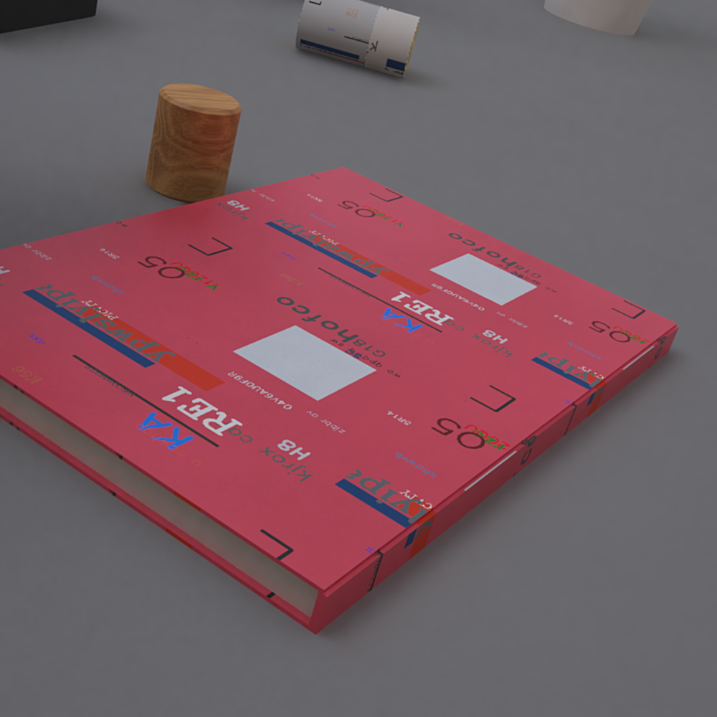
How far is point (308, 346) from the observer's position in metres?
0.293

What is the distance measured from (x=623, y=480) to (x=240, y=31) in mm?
409

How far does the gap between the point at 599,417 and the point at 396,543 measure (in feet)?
0.368

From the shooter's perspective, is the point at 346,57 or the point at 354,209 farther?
the point at 346,57

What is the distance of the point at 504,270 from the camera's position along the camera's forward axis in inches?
14.74

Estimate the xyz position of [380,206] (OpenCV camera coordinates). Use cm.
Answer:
(0.8, -5.4, 39.9)

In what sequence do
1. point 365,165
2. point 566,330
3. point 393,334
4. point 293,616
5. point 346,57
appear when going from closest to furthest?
point 293,616 → point 393,334 → point 566,330 → point 365,165 → point 346,57

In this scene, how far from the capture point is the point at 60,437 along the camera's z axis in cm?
24.4

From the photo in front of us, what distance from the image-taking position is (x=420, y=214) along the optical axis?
0.402m

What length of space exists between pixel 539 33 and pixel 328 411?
64.5cm

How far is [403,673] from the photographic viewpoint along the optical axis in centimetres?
21.2

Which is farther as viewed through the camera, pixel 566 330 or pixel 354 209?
pixel 354 209

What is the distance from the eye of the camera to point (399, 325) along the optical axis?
1.043ft

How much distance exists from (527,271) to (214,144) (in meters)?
0.113

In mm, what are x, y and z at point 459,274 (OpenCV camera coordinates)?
(33, -27, 362)

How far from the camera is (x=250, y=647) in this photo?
0.681 ft

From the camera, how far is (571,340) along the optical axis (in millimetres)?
338
